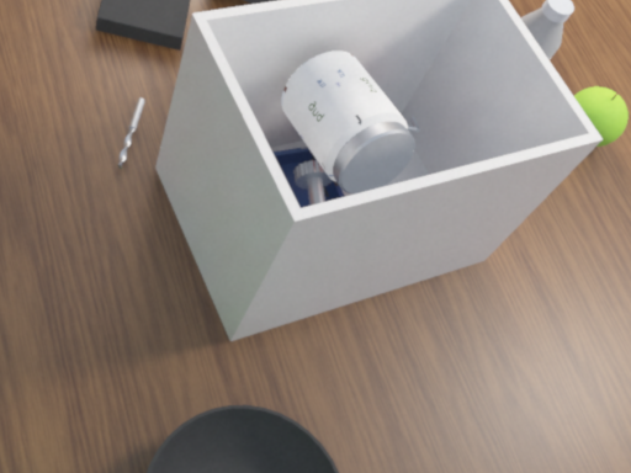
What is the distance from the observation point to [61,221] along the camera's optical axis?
2.631ft

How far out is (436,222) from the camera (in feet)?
2.46

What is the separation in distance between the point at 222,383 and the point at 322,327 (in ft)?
0.38

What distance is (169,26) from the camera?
0.94 m

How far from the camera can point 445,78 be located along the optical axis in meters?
0.90

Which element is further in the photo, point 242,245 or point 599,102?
point 599,102

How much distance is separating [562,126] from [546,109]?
0.076 ft

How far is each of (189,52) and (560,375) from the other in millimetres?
489

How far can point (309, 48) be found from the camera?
78.4 cm

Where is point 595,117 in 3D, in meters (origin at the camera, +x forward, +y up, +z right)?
(1.008, 0.137, 0.321)

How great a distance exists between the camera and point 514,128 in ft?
2.71

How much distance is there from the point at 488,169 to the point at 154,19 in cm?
43.8

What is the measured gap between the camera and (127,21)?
3.022 ft

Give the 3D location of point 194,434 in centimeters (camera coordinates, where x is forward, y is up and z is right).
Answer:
(70.9, -16.5, -10.1)

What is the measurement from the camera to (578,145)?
73.4 cm
